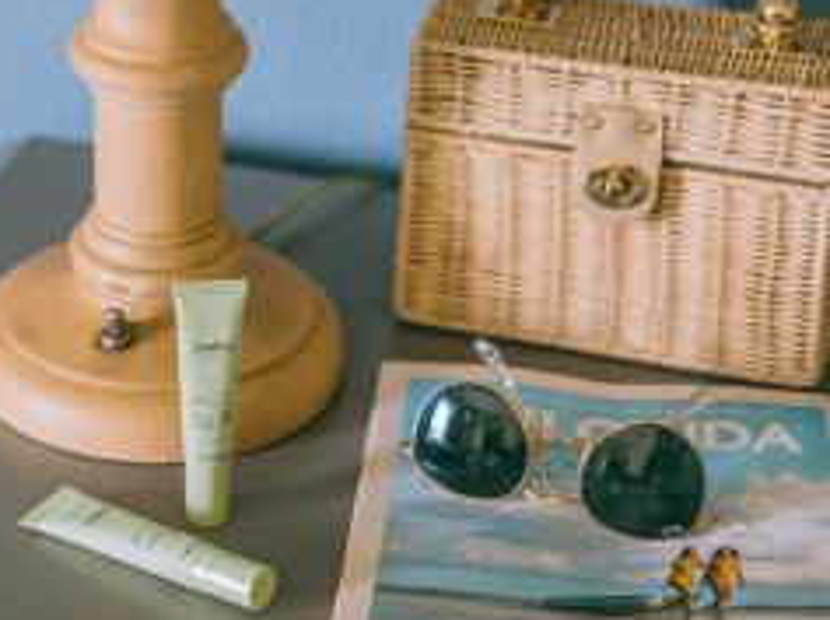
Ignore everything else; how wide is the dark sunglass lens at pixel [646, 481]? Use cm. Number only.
5
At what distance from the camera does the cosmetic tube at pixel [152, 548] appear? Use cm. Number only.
136
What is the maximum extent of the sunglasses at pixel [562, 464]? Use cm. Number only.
13
